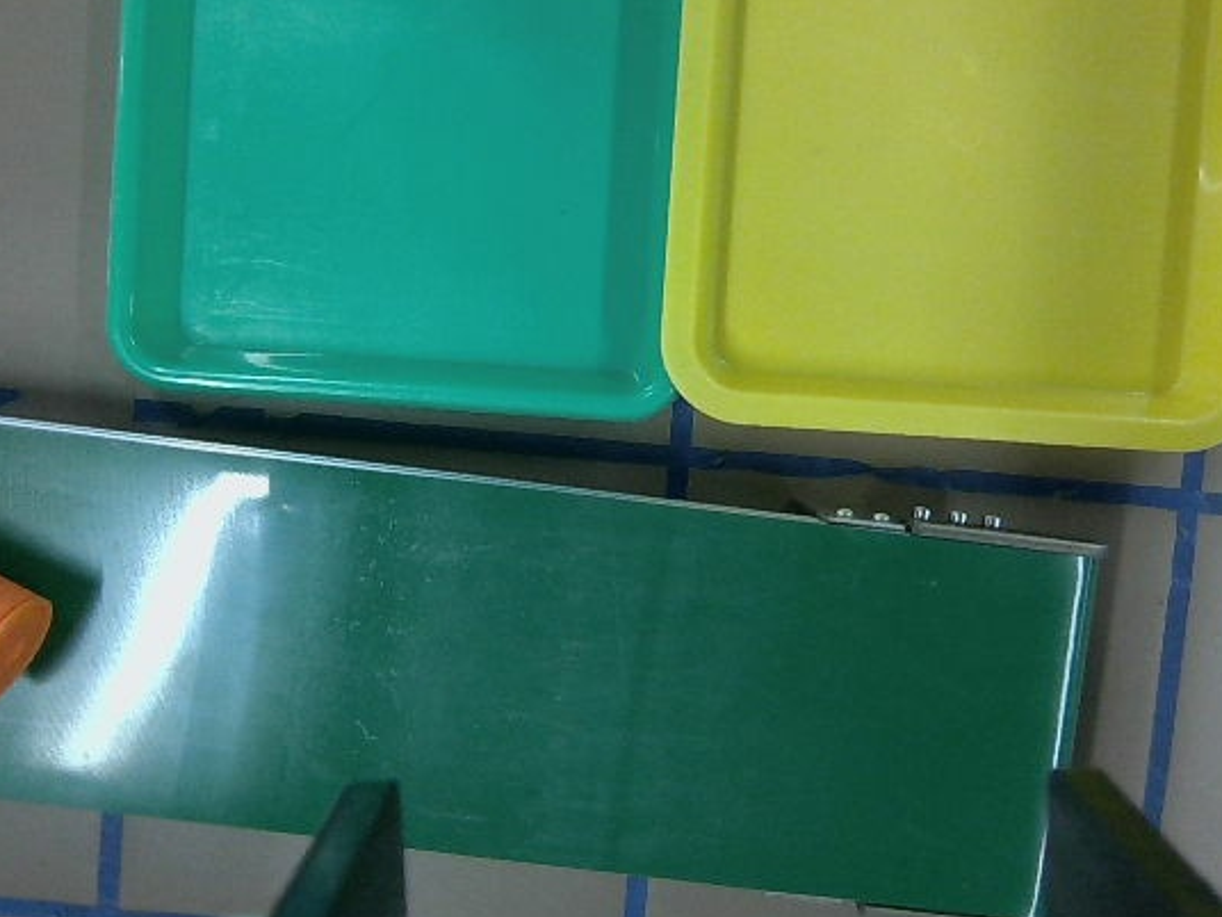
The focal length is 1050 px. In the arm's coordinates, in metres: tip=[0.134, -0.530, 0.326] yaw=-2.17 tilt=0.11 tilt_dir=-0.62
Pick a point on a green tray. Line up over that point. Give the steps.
Green tray: at (397, 110)
Where the gripper would land: (670, 576)
Offset right in the image ≈ -0.119 m
Offset up in the image ≈ 0.204 m
Image right, in the arm's axes = (cos(yaw), sin(yaw)) = (cos(-2.17), sin(-2.17)) = (-0.564, -0.826)
Image up, in the arm's axes = (-sin(yaw), cos(yaw)) = (0.826, -0.564)
Move = offset right · image right + offset up · image up = -0.119 · (-0.564, -0.826) + 0.204 · (0.826, -0.564) = (0.236, -0.017) m
Goal = tip + move = (0.134, -0.530) + (0.236, -0.017) = (0.370, -0.547) m
Distance to move = √(0.236² + (-0.017)²) = 0.237 m
Lined up already (within 0.02 m)? 0.237 ≥ 0.02, so no
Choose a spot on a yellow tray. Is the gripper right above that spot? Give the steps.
Yellow tray: at (986, 99)
Where the gripper would land: (670, 576)
Offset right in the image ≈ 0.149 m
Offset up in the image ≈ 0.208 m
Image right, in the arm's axes = (cos(yaw), sin(yaw)) = (cos(-2.17), sin(-2.17)) = (-0.564, -0.826)
Image up, in the arm's axes = (-sin(yaw), cos(yaw)) = (0.826, -0.564)
Move = offset right · image right + offset up · image up = 0.149 · (-0.564, -0.826) + 0.208 · (0.826, -0.564) = (0.088, -0.240) m
Goal = tip + move = (0.134, -0.530) + (0.088, -0.240) = (0.222, -0.770) m
Distance to move = √(0.088² + (-0.240)²) = 0.256 m
Lined up (within 0.02 m)? 0.256 ≥ 0.02, so no
